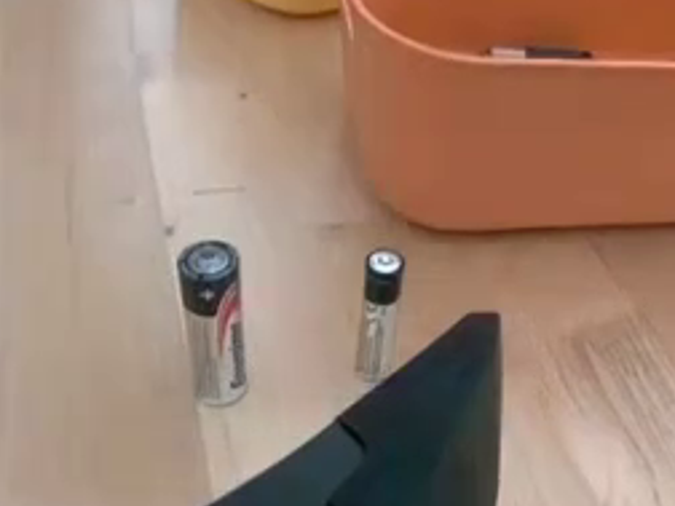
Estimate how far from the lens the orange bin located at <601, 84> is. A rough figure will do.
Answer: 0.25 metres
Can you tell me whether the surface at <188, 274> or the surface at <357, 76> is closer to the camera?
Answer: The surface at <188, 274>
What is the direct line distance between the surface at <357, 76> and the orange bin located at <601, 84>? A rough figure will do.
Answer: 0.08 metres
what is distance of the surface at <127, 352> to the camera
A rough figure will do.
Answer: 0.26 metres
